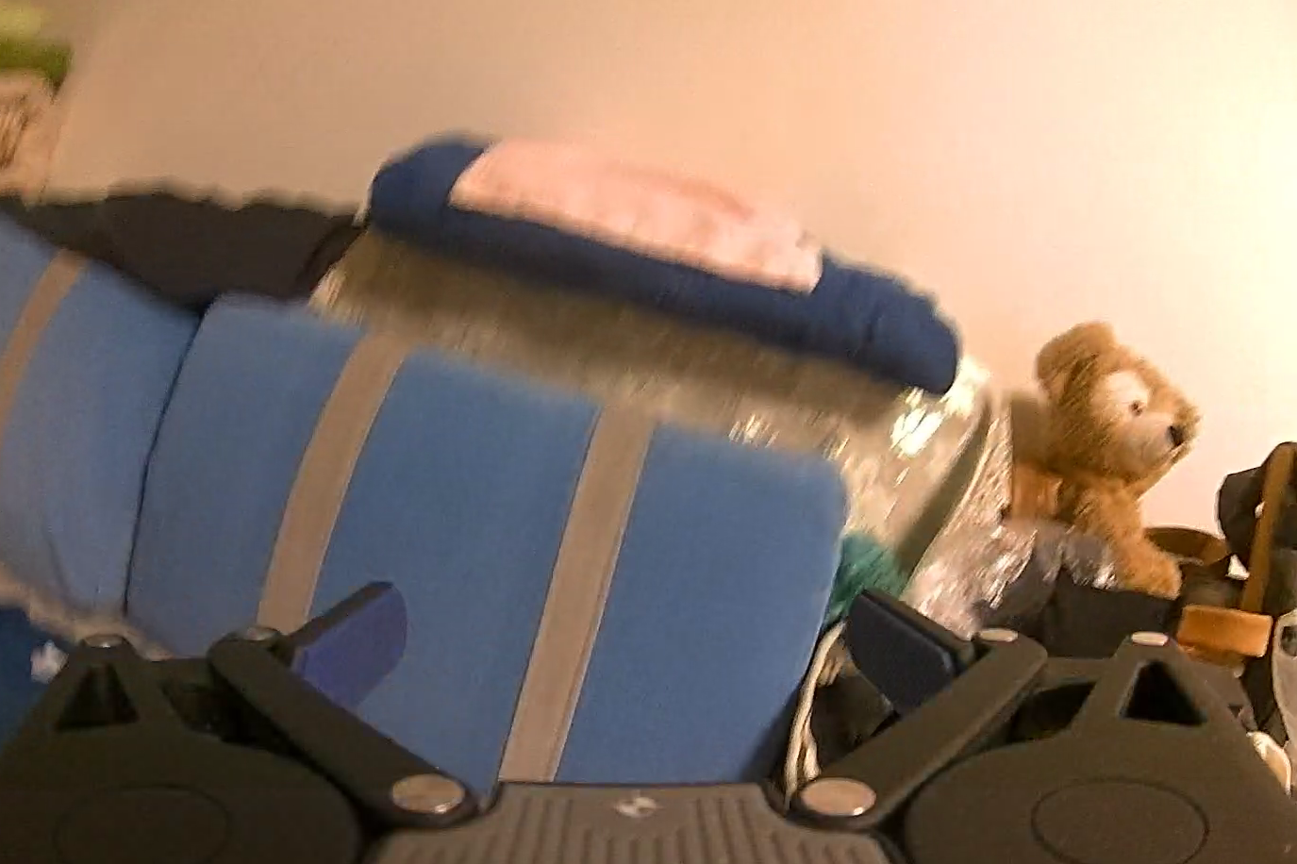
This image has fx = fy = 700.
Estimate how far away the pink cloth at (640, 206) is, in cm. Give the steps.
True size ≈ 32.4 cm
Edges: (472, 162), (820, 253)
Size in pixels = √((820 − 472)² + (253 − 162)²) = 360 px
Distance = focal length × true size ÷ size in pixels = 700 × 32.4 ÷ 360 = 63.0 cm
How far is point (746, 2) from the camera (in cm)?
73.5
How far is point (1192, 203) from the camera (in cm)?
72.6
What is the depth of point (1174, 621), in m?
0.425
